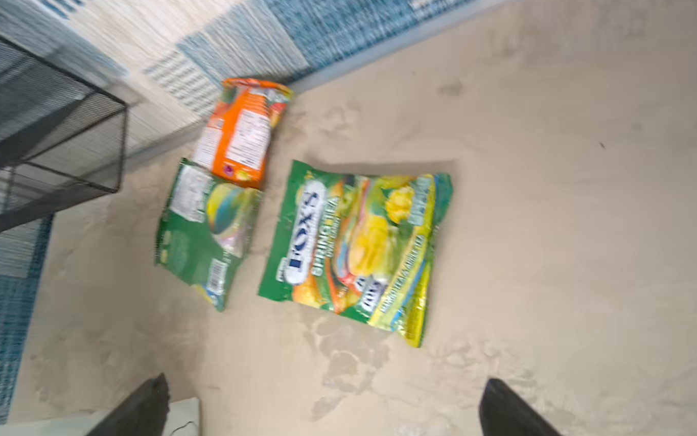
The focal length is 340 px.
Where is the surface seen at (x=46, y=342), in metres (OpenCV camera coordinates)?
(-0.491, 0.188, 0.529)

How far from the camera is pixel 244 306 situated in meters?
0.380

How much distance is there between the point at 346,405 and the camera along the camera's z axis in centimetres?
30.6

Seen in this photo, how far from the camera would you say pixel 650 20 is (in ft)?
0.943

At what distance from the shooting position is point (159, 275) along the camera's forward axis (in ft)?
1.484

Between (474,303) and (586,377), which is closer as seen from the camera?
(586,377)

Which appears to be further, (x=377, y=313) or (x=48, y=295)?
(x=48, y=295)

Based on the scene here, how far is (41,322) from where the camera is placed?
549mm

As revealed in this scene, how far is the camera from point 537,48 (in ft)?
1.049

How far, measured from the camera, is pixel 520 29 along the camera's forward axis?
33.1 cm

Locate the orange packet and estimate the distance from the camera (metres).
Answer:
(244,132), 0.405 metres

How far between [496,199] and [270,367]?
0.849ft

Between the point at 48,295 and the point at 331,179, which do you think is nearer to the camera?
the point at 331,179

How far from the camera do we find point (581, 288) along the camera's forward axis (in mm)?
258

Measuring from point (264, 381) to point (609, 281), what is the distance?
300mm

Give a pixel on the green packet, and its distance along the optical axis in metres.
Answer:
[209, 233], 0.388 metres

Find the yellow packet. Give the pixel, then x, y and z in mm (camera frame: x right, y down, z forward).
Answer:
[355, 248], at (5, 25, 305)

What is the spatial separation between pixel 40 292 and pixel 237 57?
0.537 m

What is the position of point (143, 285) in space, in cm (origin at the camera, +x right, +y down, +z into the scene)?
(-28.5, 8.8, 46.1)

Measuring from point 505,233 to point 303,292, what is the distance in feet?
0.594
